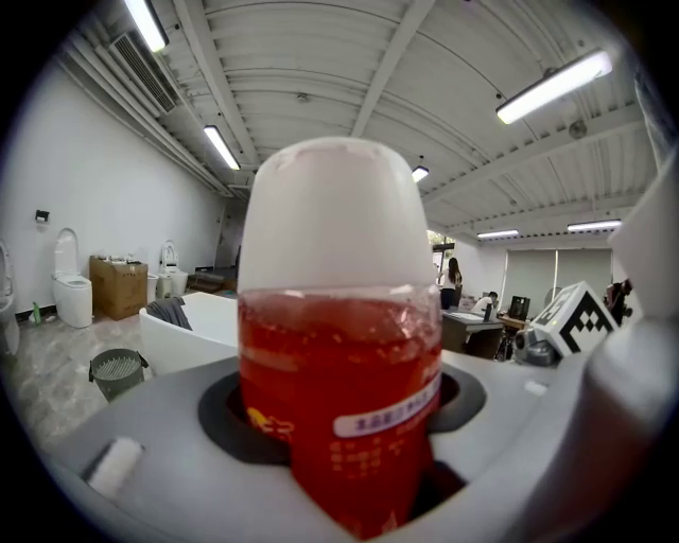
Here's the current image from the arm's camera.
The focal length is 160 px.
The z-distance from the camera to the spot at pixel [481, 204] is 256 centimetres.
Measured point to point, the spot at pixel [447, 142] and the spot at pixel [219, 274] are 504 centimetres apart.
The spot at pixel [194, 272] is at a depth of 307 centimetres.
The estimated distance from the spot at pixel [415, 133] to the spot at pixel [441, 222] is 326 centimetres.
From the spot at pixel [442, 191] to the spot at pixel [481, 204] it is 107 centimetres.
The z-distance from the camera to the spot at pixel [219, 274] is 336 centimetres.
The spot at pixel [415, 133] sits 151 centimetres from the camera.
